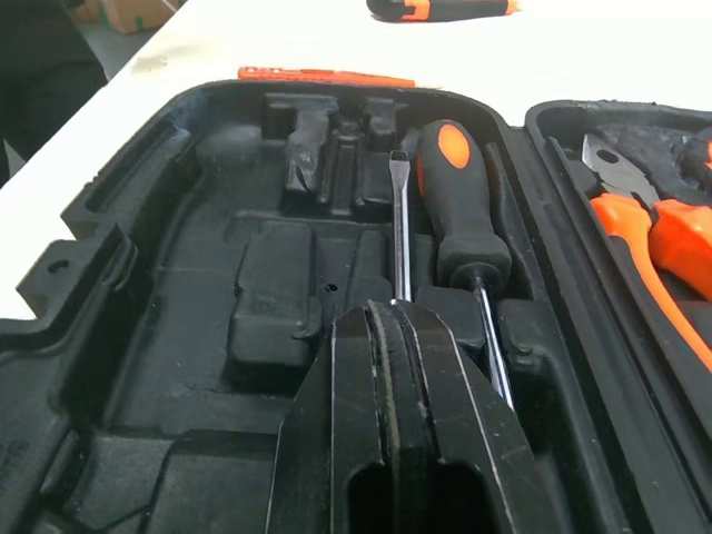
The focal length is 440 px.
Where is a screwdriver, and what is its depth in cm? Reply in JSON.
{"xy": [473, 256], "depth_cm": 12.6}
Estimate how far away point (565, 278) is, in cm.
12.0
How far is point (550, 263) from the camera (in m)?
0.12
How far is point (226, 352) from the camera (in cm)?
10.9
